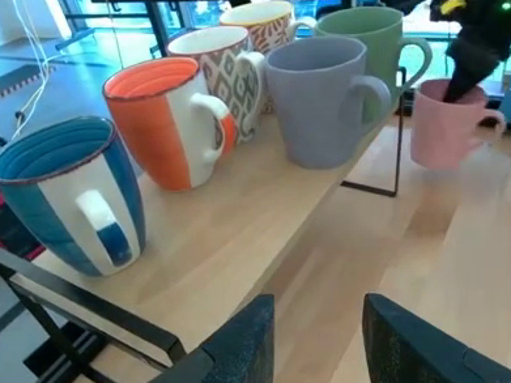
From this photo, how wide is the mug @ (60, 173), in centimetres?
Around 8.3 centimetres.

